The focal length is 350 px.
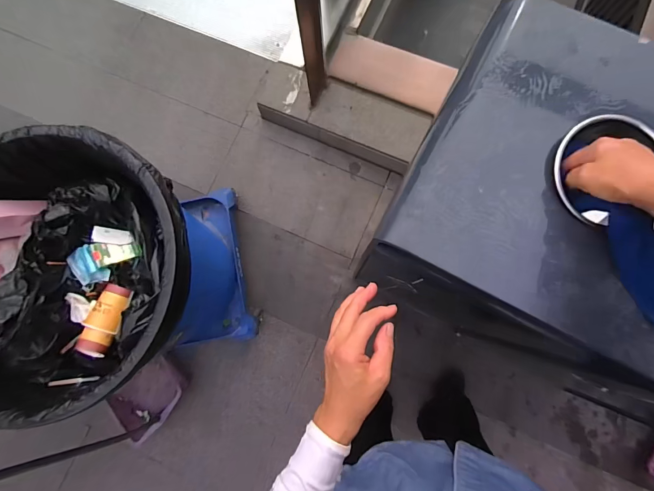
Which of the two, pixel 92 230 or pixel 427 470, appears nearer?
pixel 427 470

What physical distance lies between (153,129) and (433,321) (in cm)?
120.1

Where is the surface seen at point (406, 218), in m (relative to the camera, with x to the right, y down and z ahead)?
(0.091, -0.032, 0.403)

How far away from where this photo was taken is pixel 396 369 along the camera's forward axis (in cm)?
118.3

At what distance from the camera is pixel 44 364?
0.692 meters

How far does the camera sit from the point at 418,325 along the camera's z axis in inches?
46.98

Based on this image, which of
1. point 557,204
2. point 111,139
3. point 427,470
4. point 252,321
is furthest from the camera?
point 252,321

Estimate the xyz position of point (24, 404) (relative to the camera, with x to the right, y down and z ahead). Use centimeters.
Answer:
(-59.2, 31.0, 69.9)

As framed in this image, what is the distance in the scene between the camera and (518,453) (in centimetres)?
116.0

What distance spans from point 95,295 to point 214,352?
21.47 inches

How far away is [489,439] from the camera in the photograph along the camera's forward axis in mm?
1168

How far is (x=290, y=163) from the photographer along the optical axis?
1.317 metres

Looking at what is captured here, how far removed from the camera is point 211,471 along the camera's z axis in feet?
4.070

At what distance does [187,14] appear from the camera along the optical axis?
4.664 ft

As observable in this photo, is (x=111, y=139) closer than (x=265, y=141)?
Yes

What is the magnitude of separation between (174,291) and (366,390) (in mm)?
423

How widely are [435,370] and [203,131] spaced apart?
3.914 ft

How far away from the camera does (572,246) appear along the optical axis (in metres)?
0.383

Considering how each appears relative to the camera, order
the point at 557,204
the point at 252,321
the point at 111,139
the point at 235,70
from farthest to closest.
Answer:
the point at 235,70, the point at 252,321, the point at 111,139, the point at 557,204

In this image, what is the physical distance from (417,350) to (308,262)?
48.3cm

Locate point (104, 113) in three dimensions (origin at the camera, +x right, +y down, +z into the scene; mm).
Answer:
(-770, -460, 1215)

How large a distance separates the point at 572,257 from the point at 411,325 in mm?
850

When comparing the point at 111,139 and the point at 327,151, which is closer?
the point at 111,139
